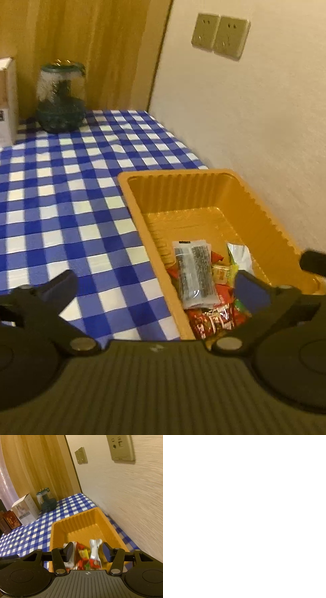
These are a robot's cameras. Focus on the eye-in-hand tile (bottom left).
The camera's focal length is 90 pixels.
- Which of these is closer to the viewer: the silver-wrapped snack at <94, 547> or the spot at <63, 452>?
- the silver-wrapped snack at <94, 547>
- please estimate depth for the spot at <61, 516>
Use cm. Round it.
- 56 centimeters
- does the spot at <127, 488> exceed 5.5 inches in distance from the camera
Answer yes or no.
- yes
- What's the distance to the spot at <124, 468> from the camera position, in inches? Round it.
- 8 inches
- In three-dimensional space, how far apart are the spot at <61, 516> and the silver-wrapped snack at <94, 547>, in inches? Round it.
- 13 inches
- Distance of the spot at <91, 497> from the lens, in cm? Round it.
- 61 centimeters
